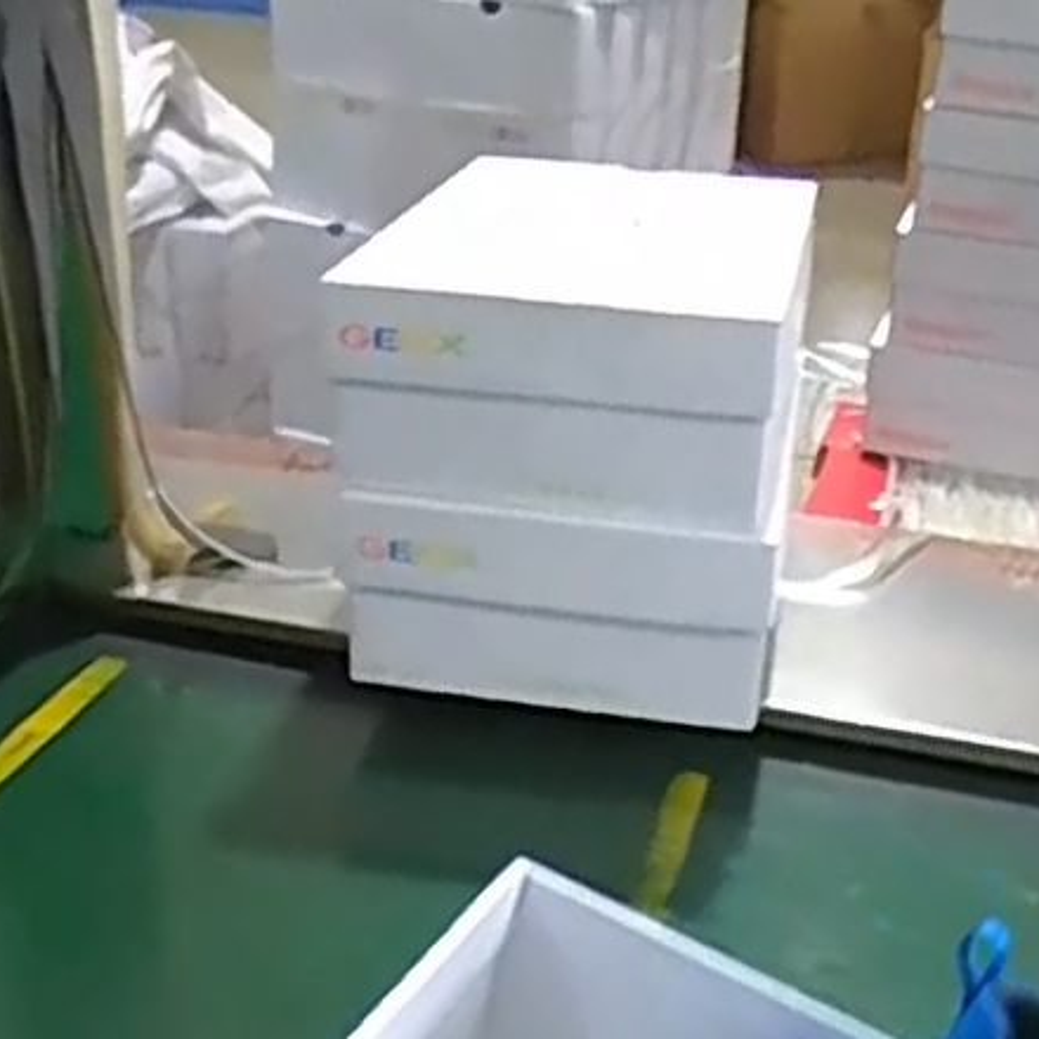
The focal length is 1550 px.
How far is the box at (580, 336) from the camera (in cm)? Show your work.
Endpoints: (323, 323), (803, 323)
Physical size ≈ 27.5 cm
Apparent size = 803 - 323 = 480 px
Depth = focal length · physical size / apparent size = 1550 · 27.5 / 480 = 88.8 cm
